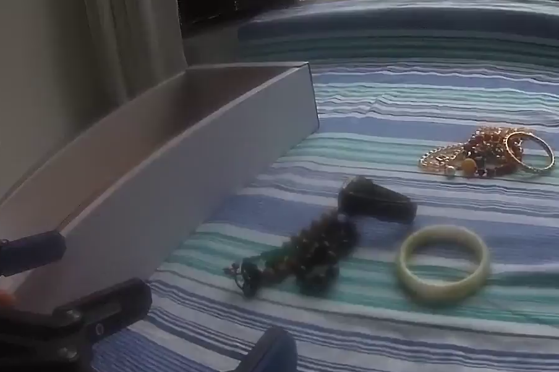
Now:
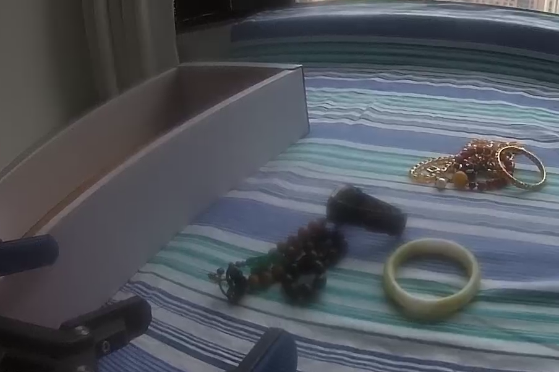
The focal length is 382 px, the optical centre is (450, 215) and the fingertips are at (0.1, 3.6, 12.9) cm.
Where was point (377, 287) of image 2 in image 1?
[389, 275]
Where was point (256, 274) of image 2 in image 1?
[271, 267]
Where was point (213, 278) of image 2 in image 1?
[229, 273]
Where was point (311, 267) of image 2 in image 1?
[325, 257]
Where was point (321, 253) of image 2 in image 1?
[334, 244]
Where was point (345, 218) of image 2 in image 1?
[357, 209]
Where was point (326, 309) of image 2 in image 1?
[340, 298]
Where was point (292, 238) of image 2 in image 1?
[305, 231]
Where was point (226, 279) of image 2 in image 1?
[241, 273]
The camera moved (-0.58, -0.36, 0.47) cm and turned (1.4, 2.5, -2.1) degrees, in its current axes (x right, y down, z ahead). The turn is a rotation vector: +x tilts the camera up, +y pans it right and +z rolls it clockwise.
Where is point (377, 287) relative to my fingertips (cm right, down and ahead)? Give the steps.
In image 1: (389, 275)
Lens distortion: small
With the camera's turn undone = (389, 275) rotated by (-1.4, -2.5, 2.1) degrees = (369, 283)
Parallax in x = 369 - 377 = -8 px, too small to triangulate
Depth ≈ 29.4 cm
Right of the camera ≈ -5.8 cm
Down from the camera ≈ 5.7 cm
Offset = (right, down, depth) - fingertips = (-5.8, 5.7, 29.4) - (0.1, 3.6, 12.9) = (-5.9, 2.1, 16.5) cm
Between the fingers? no
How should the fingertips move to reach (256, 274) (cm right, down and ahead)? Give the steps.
In image 1: (271, 267)
Lens distortion: too large to triangulate
Depth ≈ 28.1 cm
Right of the camera ≈ -15.9 cm
Down from the camera ≈ 4.8 cm
Offset = (right, down, depth) - fingertips = (-15.9, 4.8, 28.1) - (0.1, 3.6, 12.9) = (-16.0, 1.2, 15.2) cm
Between the fingers? no
